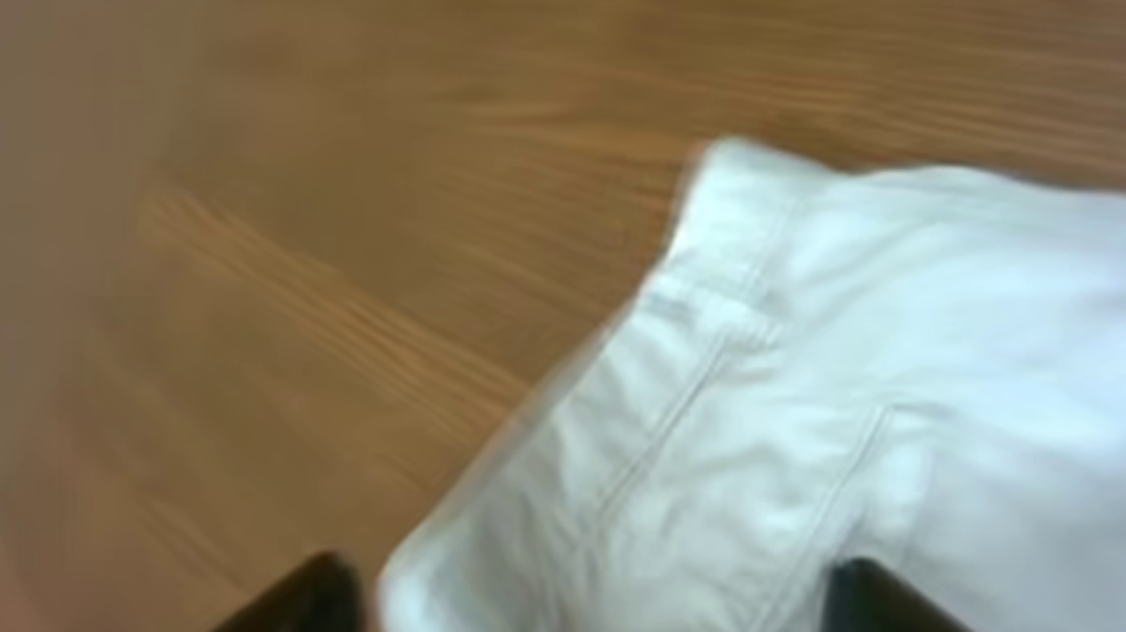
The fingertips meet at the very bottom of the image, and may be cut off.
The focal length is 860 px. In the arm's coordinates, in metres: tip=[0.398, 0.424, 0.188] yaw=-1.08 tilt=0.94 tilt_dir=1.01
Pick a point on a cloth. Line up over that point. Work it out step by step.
Cloth: at (1069, 397)
Going straight down, the gripper lands at: (957, 602)
Error right in the picture ≈ 0.035 m
Error up in the picture ≈ 0.054 m
Picture right, in the arm's axes = (cos(yaw), sin(yaw)) = (cos(-1.08), sin(-1.08)) = (0.471, -0.882)
Picture up, in the arm's axes = (-sin(yaw), cos(yaw)) = (0.882, 0.471)
Move = error right × picture right + error up × picture up = 0.035 × (0.471, -0.882) + 0.054 × (0.882, 0.471) = (0.064, -0.005) m
Target = tip + move = (0.398, 0.424) + (0.064, -0.005) = (0.462, 0.419) m
Length of the move = √(0.064² + (-0.005)²) = 0.064 m
Lined up before the move (within 0.02 m)? 0.064 ≥ 0.02, so no
